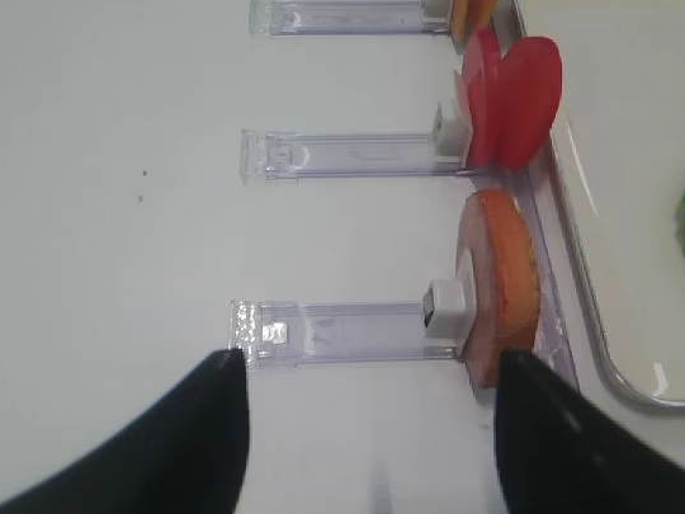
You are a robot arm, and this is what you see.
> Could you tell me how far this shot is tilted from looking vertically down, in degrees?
30 deg
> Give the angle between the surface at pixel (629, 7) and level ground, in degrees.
2 deg
